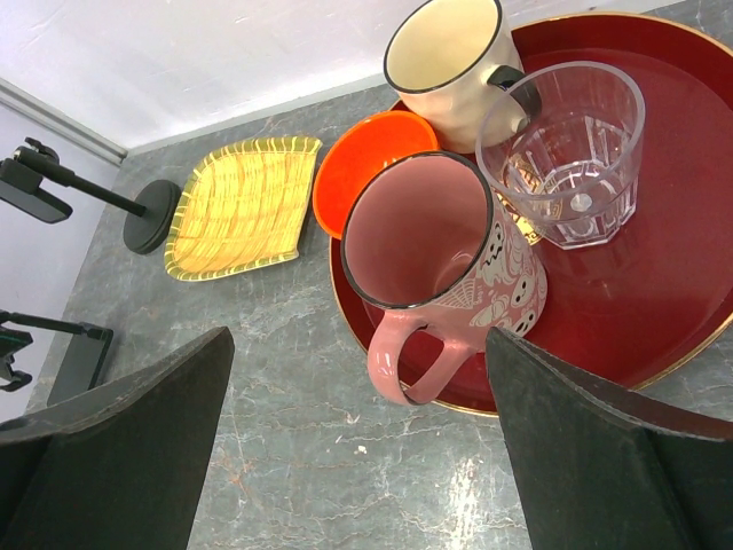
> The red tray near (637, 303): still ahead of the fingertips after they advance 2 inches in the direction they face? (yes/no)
Yes.
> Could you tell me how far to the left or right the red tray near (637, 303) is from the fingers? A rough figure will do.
Right by 7 inches.
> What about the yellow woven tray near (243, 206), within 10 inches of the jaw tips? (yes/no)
No.
